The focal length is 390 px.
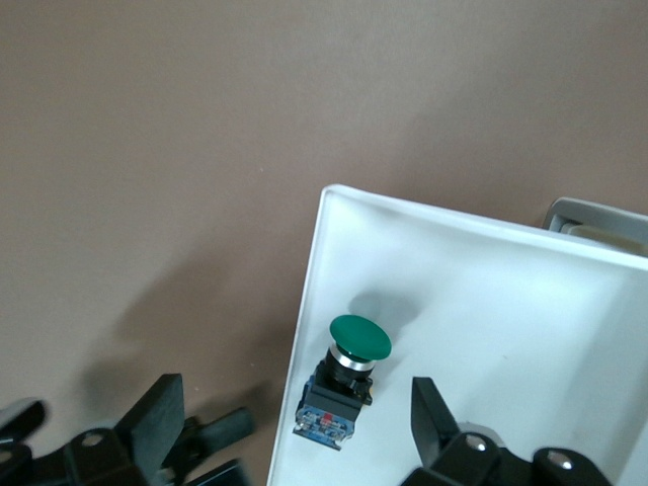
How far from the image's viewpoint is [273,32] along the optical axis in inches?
11.30

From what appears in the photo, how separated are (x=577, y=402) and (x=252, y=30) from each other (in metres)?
0.34

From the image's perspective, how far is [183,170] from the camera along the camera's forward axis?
0.32 m

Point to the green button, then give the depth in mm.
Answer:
(344, 380), 237 mm

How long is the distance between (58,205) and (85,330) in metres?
0.12

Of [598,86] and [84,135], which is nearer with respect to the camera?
[598,86]

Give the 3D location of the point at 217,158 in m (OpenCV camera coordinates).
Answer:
(-0.088, -0.070, 0.316)

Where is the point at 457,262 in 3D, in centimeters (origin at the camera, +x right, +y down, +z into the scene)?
(7.8, 1.1, 23.3)

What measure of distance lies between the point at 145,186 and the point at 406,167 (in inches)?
8.51

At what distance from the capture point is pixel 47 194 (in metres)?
0.34

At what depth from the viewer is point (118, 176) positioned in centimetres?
32.9

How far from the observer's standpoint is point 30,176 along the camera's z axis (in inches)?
13.28

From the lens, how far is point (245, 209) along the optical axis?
32.4 centimetres

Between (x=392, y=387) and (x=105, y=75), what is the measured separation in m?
0.32

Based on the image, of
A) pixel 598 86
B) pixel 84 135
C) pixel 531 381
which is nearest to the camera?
pixel 531 381

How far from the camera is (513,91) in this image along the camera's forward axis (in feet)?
0.92

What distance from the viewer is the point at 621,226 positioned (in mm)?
269
